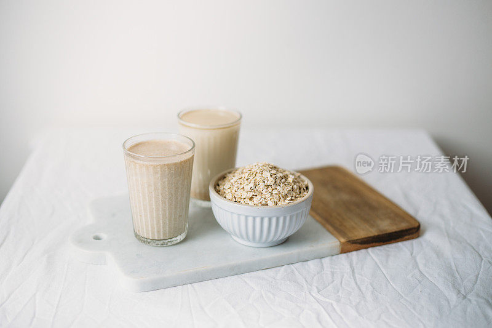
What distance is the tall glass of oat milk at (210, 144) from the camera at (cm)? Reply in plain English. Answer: In camera coordinates, the tall glass of oat milk at (210, 144) has a depth of 88.8 cm.
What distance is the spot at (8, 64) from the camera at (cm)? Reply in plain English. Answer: In camera coordinates, the spot at (8, 64) has a depth of 120.3 cm.
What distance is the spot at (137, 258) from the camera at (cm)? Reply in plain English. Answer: In camera coordinates, the spot at (137, 258) has a depth of 80.0 cm.
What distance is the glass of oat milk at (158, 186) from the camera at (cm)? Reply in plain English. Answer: In camera coordinates, the glass of oat milk at (158, 186) has a depth of 79.7 cm.
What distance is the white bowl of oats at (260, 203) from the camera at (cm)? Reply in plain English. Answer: In camera coordinates, the white bowl of oats at (260, 203) has a depth of 79.7 cm.
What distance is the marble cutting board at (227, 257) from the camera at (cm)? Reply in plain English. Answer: In camera coordinates, the marble cutting board at (227, 257) has a depth of 80.6 cm.
